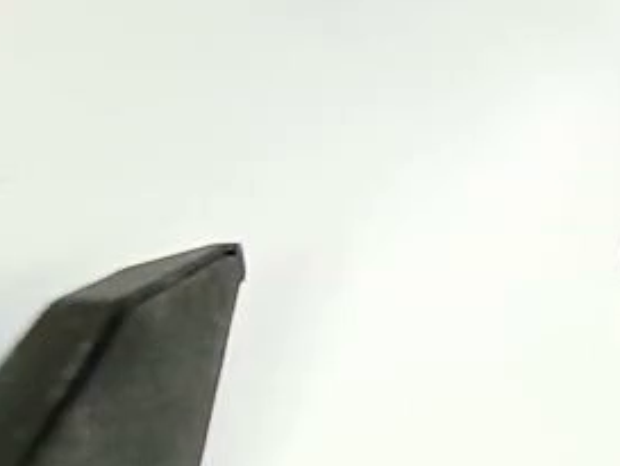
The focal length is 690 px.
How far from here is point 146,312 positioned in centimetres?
7.8

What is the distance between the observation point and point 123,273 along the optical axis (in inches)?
3.62

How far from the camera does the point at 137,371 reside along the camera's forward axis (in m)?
0.077

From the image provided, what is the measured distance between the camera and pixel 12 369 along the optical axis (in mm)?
71

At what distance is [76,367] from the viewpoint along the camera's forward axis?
0.070 meters

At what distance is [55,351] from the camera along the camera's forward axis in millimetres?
72

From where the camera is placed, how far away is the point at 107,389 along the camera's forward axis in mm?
72
